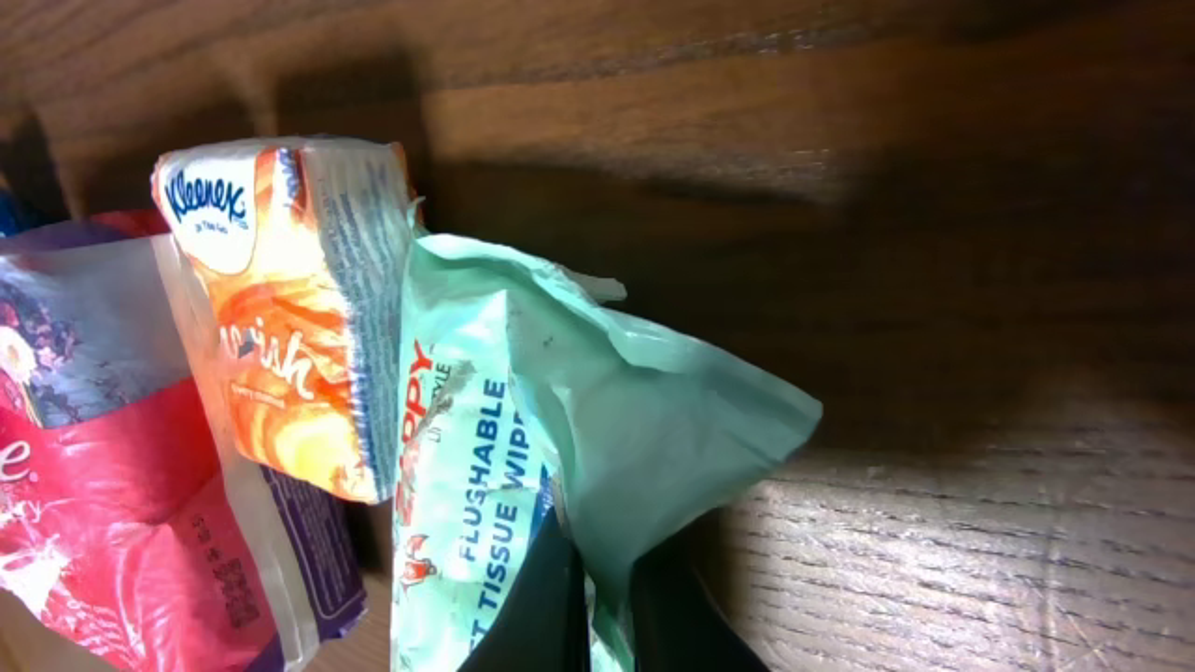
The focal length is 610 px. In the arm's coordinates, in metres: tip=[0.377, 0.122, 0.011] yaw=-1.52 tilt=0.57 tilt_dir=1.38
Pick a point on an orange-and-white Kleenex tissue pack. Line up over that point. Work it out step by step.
Orange-and-white Kleenex tissue pack: at (288, 208)
Where the gripper would land: (649, 496)
Error right in the image ≈ -0.050 m
Error up in the image ≈ 0.052 m
Image right, in the arm's axes = (cos(yaw), sin(yaw)) = (cos(-1.52), sin(-1.52)) = (0.051, -0.999)
Image up, in the arm's axes = (-sin(yaw), cos(yaw)) = (0.999, 0.051)
Move = error right * image right + error up * image up = -0.050 * (0.051, -0.999) + 0.052 * (0.999, 0.051) = (0.049, 0.053) m
Goal = tip + move = (0.377, 0.122) + (0.049, 0.053) = (0.426, 0.175) m
Distance to move = sqrt(0.049^2 + 0.053^2) = 0.072 m
Lined up before moving (within 0.02 m)? 0.072 >= 0.02, so no
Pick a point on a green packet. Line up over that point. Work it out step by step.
Green packet: at (562, 394)
Where the gripper would land: (649, 496)
Error right in the image ≈ 0.004 m
Error up in the image ≈ 0.032 m
Image right, in the arm's axes = (cos(yaw), sin(yaw)) = (cos(-1.52), sin(-1.52)) = (0.051, -0.999)
Image up, in the arm's axes = (-sin(yaw), cos(yaw)) = (0.999, 0.051)
Move = error right * image right + error up * image up = 0.004 * (0.051, -0.999) + 0.032 * (0.999, 0.051) = (0.032, -0.002) m
Goal = tip + move = (0.377, 0.122) + (0.032, -0.002) = (0.409, 0.120) m
Distance to move = sqrt(0.032^2 + (-0.002)^2) = 0.032 m
Lined up before moving (within 0.02 m)? 0.032 >= 0.02, so no
